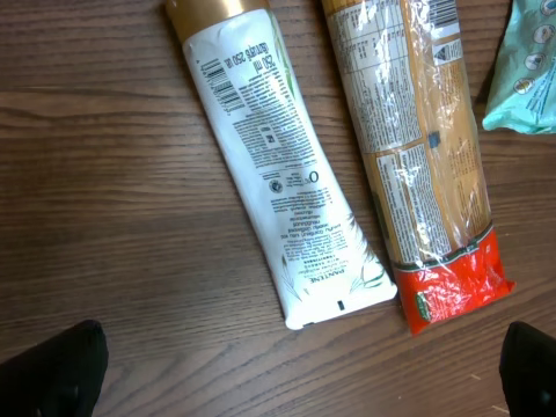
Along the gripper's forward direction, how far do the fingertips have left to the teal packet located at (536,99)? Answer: 19.8 cm forward.
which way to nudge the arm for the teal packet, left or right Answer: Looks like right.
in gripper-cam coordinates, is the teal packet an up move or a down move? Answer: Head up to aim at the teal packet.
